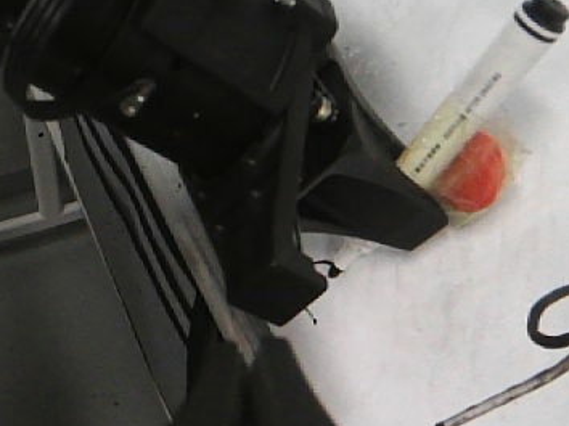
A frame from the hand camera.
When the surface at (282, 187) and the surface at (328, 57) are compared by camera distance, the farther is the surface at (328, 57).
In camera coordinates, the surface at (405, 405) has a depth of 11.9 inches.
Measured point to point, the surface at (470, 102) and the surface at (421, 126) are 1.5 inches apart.
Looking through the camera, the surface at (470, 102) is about 11.3 inches away.
